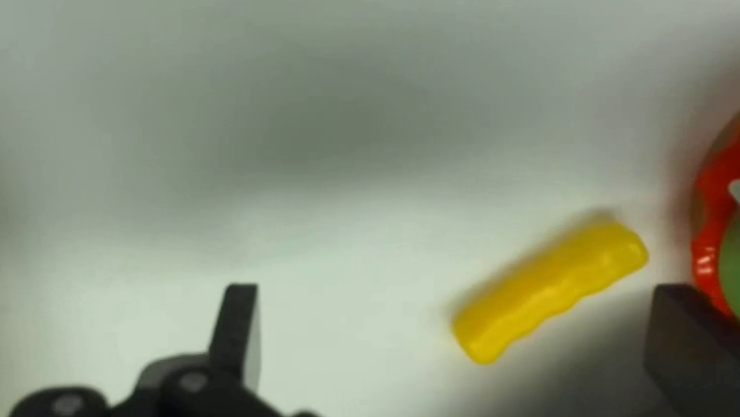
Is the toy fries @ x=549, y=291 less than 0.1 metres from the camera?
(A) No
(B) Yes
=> A
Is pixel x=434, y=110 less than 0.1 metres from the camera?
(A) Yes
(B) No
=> B
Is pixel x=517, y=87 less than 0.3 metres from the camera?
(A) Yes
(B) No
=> A
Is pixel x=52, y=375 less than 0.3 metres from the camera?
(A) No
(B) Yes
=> B
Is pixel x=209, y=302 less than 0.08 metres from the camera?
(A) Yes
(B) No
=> B
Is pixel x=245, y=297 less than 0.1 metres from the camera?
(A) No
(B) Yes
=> A
